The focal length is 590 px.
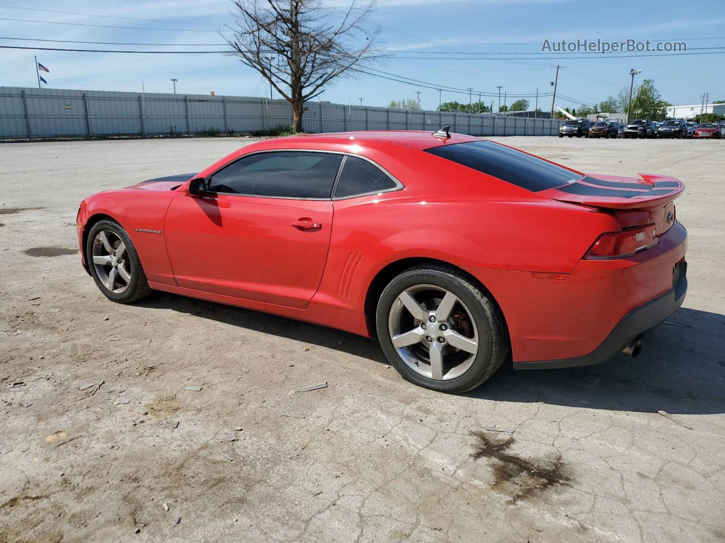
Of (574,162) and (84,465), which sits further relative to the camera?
(574,162)

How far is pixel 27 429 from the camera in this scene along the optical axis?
3117 millimetres

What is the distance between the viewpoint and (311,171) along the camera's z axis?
3.99 meters

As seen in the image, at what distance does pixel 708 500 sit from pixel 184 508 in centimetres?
219

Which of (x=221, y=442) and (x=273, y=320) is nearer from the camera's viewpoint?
(x=221, y=442)

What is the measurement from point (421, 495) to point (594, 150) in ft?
93.1

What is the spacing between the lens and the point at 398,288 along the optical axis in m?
3.46

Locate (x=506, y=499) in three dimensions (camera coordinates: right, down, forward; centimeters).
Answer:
(61, 97, 250)

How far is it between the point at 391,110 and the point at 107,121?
25671mm

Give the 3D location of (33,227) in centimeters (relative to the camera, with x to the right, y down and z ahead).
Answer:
(-465, -62, 834)

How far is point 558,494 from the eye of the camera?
8.31 ft

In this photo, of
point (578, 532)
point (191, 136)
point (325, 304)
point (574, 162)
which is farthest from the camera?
point (191, 136)

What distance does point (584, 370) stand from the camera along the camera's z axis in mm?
3750

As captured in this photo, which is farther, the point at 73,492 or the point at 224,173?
the point at 224,173

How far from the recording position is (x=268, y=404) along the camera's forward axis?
133 inches

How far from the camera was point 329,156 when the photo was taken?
12.9ft

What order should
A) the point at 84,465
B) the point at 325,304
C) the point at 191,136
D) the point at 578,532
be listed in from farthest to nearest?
the point at 191,136 → the point at 325,304 → the point at 84,465 → the point at 578,532

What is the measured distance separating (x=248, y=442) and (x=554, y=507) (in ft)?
4.86

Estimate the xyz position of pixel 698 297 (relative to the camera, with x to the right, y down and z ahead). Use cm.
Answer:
(290, 23, 509)

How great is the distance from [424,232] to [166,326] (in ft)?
7.90

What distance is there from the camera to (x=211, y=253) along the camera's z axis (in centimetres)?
435

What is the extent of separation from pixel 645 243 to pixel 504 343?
914mm

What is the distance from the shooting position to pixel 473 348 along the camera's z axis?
3283mm
